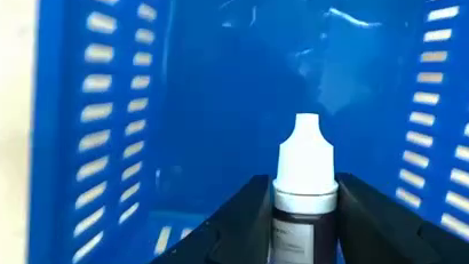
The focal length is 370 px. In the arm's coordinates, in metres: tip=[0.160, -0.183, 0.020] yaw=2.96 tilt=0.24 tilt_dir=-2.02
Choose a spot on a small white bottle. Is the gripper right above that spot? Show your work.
Small white bottle: pixel (305, 185)
Where the gripper would land: (309, 197)
Offset right in the picture ≈ -0.003 m
Offset up in the picture ≈ 0.008 m
Picture right, in the arm's axes = (cos(yaw), sin(yaw)) = (cos(2.96), sin(2.96)) = (-0.984, 0.181)
Picture up, in the arm's axes = (-sin(yaw), cos(yaw)) = (-0.181, -0.984)
Move = offset right × picture right + offset up × picture up = -0.003 × (-0.984, 0.181) + 0.008 × (-0.181, -0.984) = (0.002, -0.008) m
Goal = tip + move = (0.160, -0.183) + (0.002, -0.008) = (0.162, -0.191) m
Distance to move = √(0.002² + (-0.008)²) = 0.008 m
Lined up (within 0.02 m)? 0.008 < 0.02, so yes
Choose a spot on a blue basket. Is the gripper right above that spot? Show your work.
Blue basket: pixel (187, 12)
Where the gripper would land: (309, 197)
Offset right in the picture ≈ -0.039 m
Offset up in the picture ≈ 0.058 m
Picture right, in the arm's axes = (cos(yaw), sin(yaw)) = (cos(2.96), sin(2.96)) = (-0.984, 0.181)
Picture up, in the arm's axes = (-sin(yaw), cos(yaw)) = (-0.181, -0.984)
Move = offset right × picture right + offset up × picture up = -0.039 × (-0.984, 0.181) + 0.058 × (-0.181, -0.984) = (0.028, -0.064) m
Goal = tip + move = (0.160, -0.183) + (0.028, -0.064) = (0.188, -0.247) m
Distance to move = √(0.028² + (-0.064)²) = 0.070 m
Lined up (within 0.02 m)? 0.070 ≥ 0.02, so no
